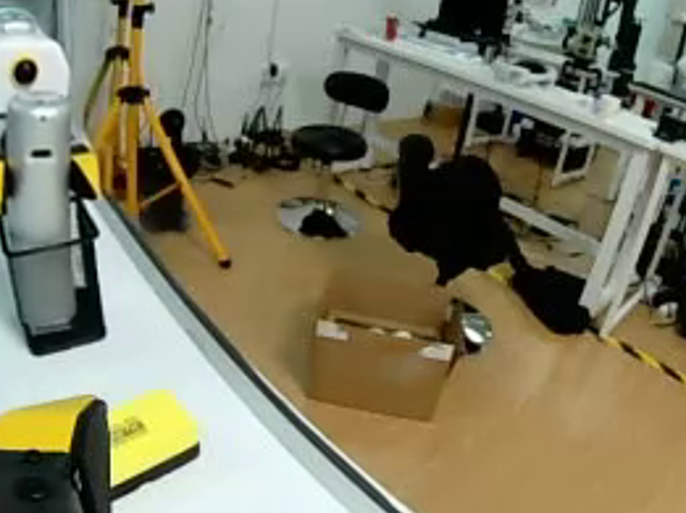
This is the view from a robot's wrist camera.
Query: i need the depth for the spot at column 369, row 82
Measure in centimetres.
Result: 222.7 centimetres.
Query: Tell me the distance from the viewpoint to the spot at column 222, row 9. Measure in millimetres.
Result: 2569 millimetres.
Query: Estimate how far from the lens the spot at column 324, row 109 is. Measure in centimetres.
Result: 334.5 centimetres.
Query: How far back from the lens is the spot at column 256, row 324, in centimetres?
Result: 174.0 centimetres.
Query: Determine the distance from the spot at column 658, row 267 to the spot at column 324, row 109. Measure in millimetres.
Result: 2143 millimetres.
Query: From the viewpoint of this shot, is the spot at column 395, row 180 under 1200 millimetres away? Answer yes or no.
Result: No.
